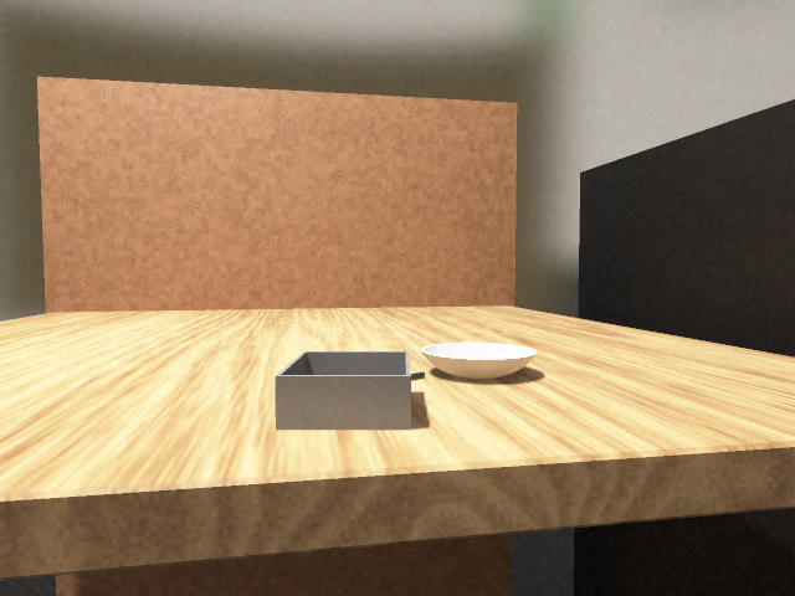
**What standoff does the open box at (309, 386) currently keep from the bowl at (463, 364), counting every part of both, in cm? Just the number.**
4

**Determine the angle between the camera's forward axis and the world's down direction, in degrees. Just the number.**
87

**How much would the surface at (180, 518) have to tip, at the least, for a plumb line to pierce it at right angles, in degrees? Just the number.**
90

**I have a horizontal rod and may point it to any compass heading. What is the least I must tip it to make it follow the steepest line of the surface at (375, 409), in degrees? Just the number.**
90

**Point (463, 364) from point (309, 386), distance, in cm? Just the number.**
13

